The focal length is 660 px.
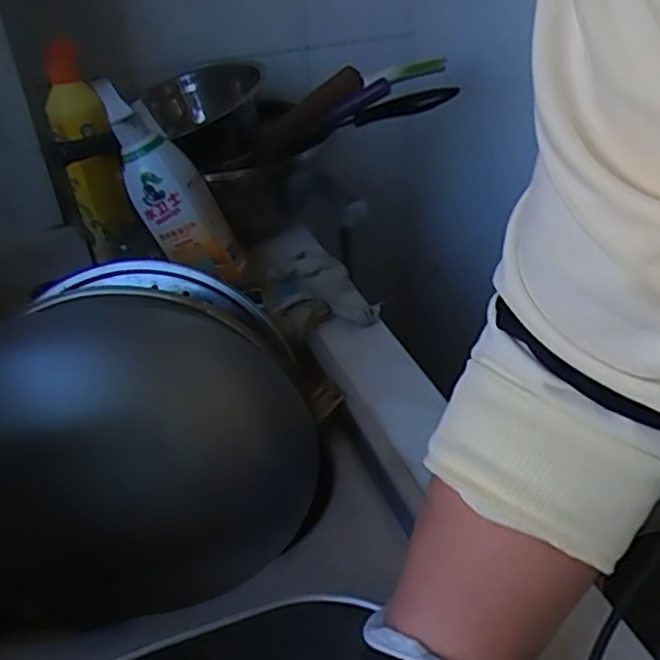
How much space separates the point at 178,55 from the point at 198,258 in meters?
0.348

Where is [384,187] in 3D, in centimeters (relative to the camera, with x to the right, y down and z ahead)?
(7.5, -19.5, 90.9)

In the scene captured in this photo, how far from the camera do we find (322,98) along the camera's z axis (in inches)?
25.13

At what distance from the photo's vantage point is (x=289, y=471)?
532 millimetres

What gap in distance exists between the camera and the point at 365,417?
570 millimetres

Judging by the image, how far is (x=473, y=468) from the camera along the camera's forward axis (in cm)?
30.5

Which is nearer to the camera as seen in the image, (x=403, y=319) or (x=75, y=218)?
(x=75, y=218)

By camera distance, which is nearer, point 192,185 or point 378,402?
point 378,402

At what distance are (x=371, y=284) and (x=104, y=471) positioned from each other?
64.2 centimetres

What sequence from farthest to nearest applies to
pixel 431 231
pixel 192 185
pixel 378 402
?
pixel 431 231 > pixel 192 185 > pixel 378 402

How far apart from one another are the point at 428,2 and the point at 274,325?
703 mm

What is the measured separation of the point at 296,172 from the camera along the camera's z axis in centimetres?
76.5

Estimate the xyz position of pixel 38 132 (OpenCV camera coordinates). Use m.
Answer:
(-0.307, -0.207, 0.699)

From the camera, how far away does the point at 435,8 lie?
1084 millimetres

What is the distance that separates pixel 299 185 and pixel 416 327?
429 mm

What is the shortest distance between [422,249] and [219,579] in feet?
2.126

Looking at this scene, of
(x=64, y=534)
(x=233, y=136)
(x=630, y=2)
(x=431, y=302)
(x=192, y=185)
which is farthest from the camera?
(x=431, y=302)

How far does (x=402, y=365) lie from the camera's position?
62.3 cm

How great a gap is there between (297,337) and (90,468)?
22.6 centimetres

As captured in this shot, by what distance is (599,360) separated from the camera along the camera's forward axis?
27.7cm

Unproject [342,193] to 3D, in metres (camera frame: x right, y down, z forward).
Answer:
(0.017, -0.185, 0.903)

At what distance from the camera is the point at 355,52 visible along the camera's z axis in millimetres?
1041
